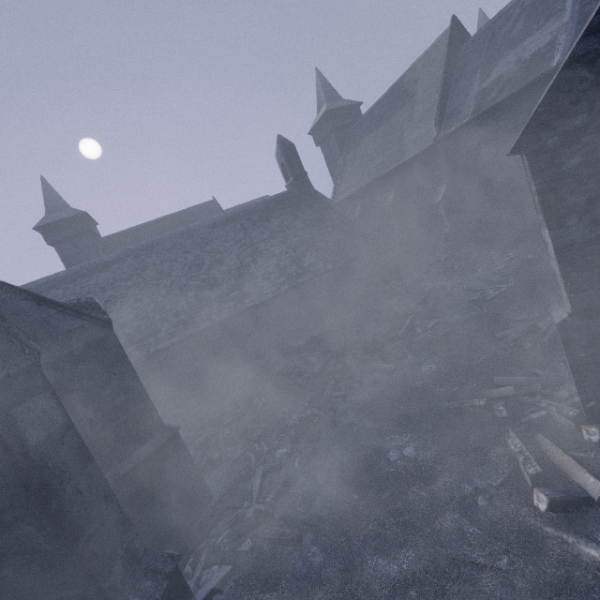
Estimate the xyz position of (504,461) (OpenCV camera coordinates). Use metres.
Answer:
(3.36, 2.66, 4.93)

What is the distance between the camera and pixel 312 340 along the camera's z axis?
45.2 ft

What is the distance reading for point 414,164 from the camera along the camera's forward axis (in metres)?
19.7

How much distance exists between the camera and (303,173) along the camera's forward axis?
23141 mm

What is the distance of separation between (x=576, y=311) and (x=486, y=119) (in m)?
15.6

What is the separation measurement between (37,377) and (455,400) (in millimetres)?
7239

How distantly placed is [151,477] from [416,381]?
6587 mm

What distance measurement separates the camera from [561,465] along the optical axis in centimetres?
427

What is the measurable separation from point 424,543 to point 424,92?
23.6 meters

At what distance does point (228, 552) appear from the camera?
541 centimetres

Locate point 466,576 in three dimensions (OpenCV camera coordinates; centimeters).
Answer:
(207, 344, 374)

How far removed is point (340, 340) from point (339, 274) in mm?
6220

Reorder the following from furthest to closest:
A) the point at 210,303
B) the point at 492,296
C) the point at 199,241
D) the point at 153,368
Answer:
the point at 199,241 > the point at 210,303 > the point at 153,368 > the point at 492,296

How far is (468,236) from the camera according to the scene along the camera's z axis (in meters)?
18.6

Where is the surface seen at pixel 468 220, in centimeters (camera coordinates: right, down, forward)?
(1036, -488, 1847)

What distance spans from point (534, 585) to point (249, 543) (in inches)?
169

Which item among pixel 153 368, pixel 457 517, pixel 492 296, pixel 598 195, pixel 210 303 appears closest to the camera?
pixel 598 195

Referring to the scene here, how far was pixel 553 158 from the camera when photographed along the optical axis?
3.79 metres

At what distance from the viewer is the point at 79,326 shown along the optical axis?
17.6 feet

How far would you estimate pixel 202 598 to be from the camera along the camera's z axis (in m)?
4.84

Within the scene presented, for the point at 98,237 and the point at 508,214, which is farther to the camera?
the point at 98,237

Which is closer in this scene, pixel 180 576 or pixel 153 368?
pixel 180 576

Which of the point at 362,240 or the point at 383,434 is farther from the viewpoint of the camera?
the point at 362,240
